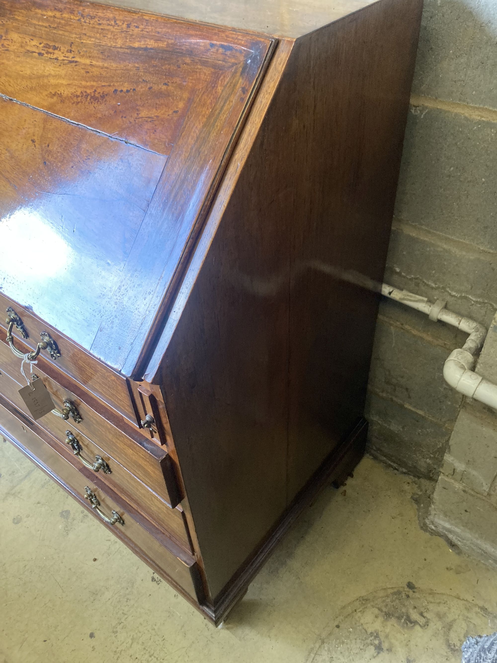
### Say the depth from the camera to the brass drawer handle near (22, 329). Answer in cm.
91.0cm

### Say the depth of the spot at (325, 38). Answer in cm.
71.4cm

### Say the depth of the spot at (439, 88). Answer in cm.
92.1cm

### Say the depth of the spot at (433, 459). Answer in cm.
131.5cm

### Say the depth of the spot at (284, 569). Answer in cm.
124.5cm

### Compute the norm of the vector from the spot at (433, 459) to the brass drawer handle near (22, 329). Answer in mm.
827mm

